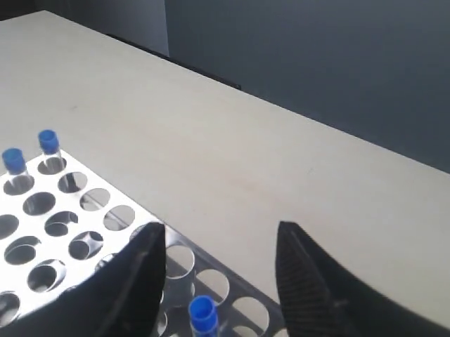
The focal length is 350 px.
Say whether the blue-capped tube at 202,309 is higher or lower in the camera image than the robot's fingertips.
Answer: lower
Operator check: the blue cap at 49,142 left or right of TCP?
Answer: left
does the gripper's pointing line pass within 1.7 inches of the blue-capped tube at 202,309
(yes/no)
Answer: no
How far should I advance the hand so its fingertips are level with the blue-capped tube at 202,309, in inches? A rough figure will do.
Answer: 1 inch
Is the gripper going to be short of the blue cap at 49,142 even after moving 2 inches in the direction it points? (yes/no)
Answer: yes
